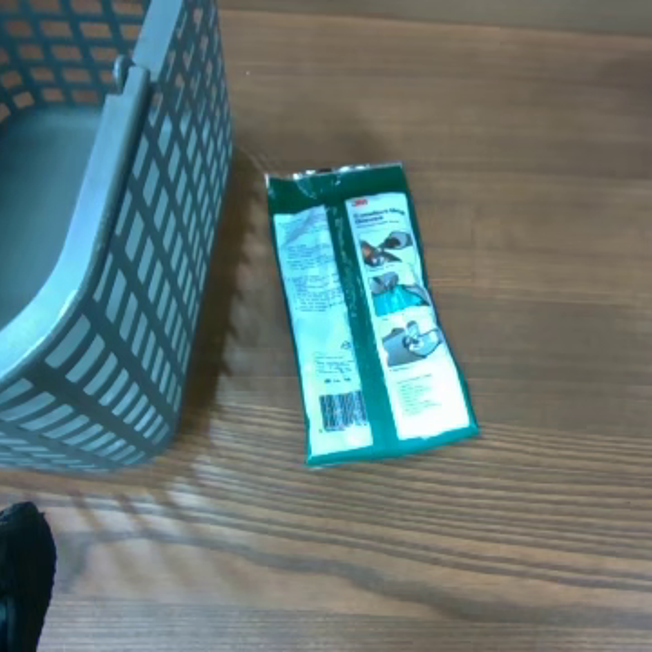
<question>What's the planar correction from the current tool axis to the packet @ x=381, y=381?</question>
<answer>Shift 0.4 centimeters to the left and 18.0 centimeters down.</answer>
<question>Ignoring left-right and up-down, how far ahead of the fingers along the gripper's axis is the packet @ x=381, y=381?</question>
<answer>34.4 centimeters ahead.</answer>
